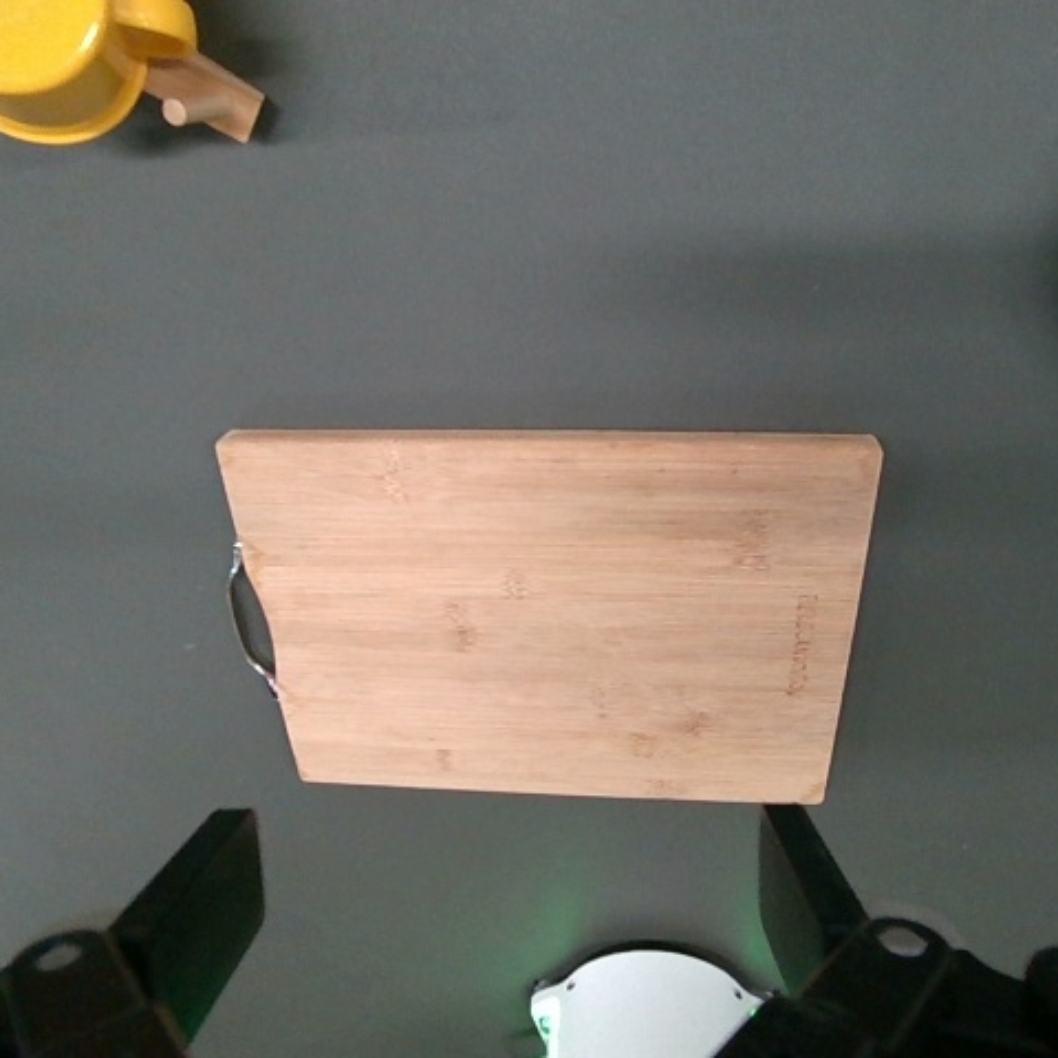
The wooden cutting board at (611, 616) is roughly 32.4 cm across.
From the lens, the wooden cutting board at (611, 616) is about 46.3 cm away.
